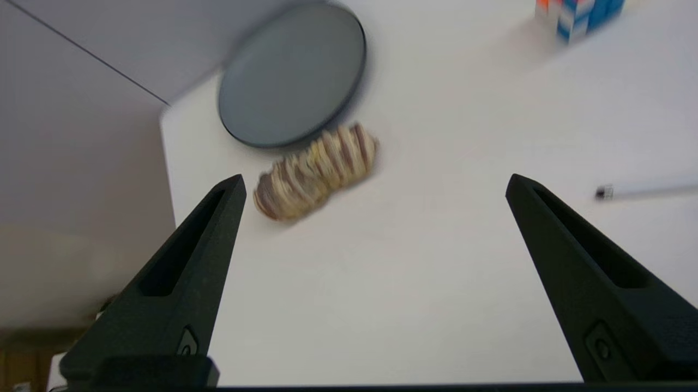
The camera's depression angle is 60°.
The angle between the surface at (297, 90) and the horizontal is 1°.
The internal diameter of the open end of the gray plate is 20 cm.
